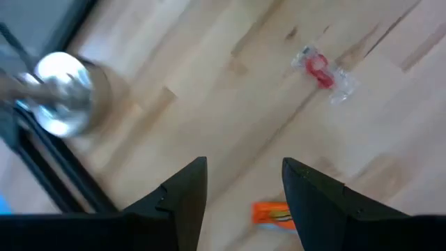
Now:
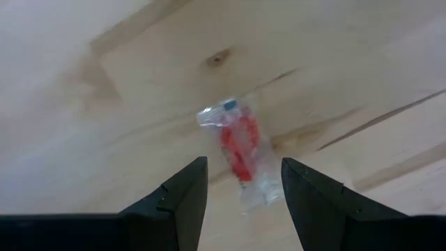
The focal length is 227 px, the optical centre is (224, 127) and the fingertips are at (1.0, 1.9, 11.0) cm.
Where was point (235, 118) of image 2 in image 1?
[311, 56]
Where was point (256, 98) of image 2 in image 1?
[318, 42]
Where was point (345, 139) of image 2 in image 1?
[379, 44]
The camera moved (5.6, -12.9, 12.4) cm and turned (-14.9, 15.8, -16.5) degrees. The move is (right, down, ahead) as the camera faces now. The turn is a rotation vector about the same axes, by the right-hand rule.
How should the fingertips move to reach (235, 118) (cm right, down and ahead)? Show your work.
In image 1: (311, 56)
Lens distortion: small
Corrected for the turn = (311, 56) rotated by (14.9, -15.8, 16.5) degrees = (276, 14)
Shift in y = 14 - 118 = -104 px
Pixels from centre = 14 - 127 = -113 px
Depth = (focal length * move down - pixels from centre * move ahead) / shift = (227 * (-12.9) - (-113) * 12.4) / (-104) = (-2928.3 - (-1401.2)) / (-104) = -1527.1 / (-104) = 14.7 cm
Right of the camera = (x - centre x) * depth / focal length = (235 - 224) * 14.7 / 227 = 0.7 cm
Down from the camera = (y - centre y) * depth / focal length = (118 - 127) * 14.7 / 227 = -0.6 cm
From the fingertips = (right, down, depth) - fingertips = (0.7, -0.6, 14.7) - (1.0, 1.9, 11.0) = (-0.3, -2.5, 3.7) cm
Would closing now pinch that exact spot? no
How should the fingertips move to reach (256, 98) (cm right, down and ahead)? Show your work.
In image 1: (318, 42)
Lens distortion: small
Corrected for the turn = (318, 42) rotated by (14.9, -15.8, 16.5) degrees = (287, 2)
Shift in y = 2 - 98 = -96 px
Pixels from centre = 2 - 127 = -125 px
Depth = (focal length * move down - pixels from centre * move ahead) / shift = (227 * (-12.9) - (-125) * 12.4) / (-96) = (-2928.3 - (-1550)) / (-96) = -1378.3 / (-96) = 14.4 cm
Right of the camera = (x - centre x) * depth / focal length = (256 - 224) * 14.4 / 227 = 2.0 cm
Down from the camera = (y - centre y) * depth / focal length = (98 - 127) * 14.4 / 227 = -1.8 cm
From the fingertips = (right, down, depth) - fingertips = (2.0, -1.8, 14.4) - (1.0, 1.9, 11.0) = (1.0, -3.7, 3.4) cm
Would closing now pinch that exact spot? no
